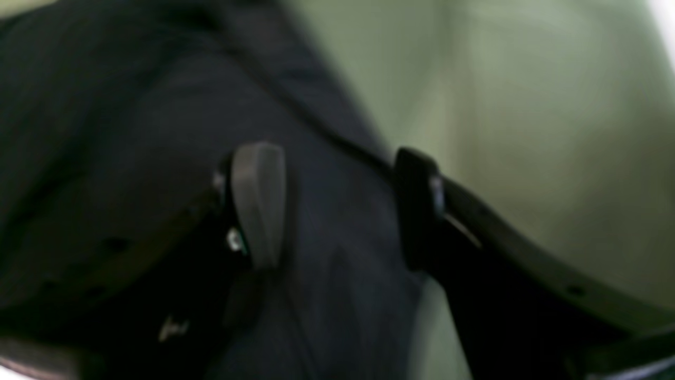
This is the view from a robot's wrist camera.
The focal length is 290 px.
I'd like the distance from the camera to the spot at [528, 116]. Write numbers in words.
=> nineteen centimetres
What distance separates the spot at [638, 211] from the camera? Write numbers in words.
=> eighteen centimetres
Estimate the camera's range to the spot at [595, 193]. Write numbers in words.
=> eighteen centimetres
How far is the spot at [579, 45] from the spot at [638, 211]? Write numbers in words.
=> twelve centimetres
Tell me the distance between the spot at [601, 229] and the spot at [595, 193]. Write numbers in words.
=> two centimetres
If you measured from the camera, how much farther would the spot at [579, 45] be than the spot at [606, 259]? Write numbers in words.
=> three centimetres
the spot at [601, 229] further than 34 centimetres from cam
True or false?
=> false
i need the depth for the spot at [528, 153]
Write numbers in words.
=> nineteen centimetres
